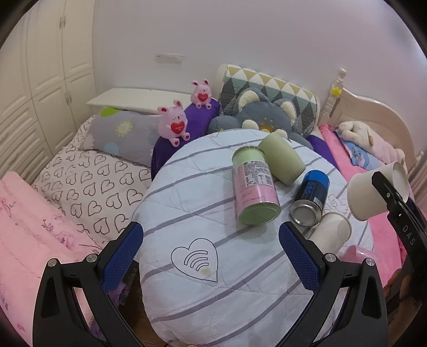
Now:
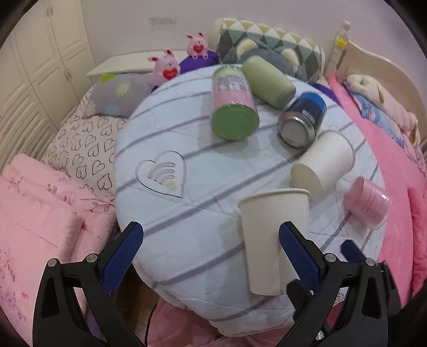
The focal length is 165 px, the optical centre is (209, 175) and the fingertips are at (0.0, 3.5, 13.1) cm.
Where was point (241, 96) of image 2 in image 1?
[269, 193]
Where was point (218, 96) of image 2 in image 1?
[246, 188]
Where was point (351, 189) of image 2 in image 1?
[346, 253]
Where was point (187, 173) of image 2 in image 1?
[219, 261]
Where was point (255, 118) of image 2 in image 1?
[277, 210]
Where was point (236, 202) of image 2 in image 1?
[260, 281]
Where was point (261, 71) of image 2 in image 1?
[277, 150]
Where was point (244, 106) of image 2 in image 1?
[271, 203]
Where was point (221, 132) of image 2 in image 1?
[246, 221]
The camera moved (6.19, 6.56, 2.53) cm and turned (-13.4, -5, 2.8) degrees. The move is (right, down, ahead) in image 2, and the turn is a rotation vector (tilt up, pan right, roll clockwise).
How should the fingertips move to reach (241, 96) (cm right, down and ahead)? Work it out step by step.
Match in image 1: (269, 193)
Lens distortion: too large to triangulate
Depth ≈ 18.3 cm
Right of the camera ≈ 3.9 cm
Down from the camera ≈ -9.7 cm
Offset = (right, down, depth) − fingertips = (3.9, -9.7, 18.3) − (0.0, 3.5, 13.1) = (3.9, -13.2, 5.2) cm
If I closed now, would that point be between the fingertips? no
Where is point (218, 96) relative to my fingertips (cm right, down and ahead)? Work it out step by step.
Match in image 1: (246, 188)
Lens distortion: too large to triangulate
Depth ≈ 19.4 cm
Right of the camera ≈ 1.1 cm
Down from the camera ≈ -10.1 cm
Offset = (right, down, depth) − fingertips = (1.1, -10.1, 19.4) − (0.0, 3.5, 13.1) = (1.1, -13.6, 6.3) cm
If I closed now, would that point be between the fingertips? no
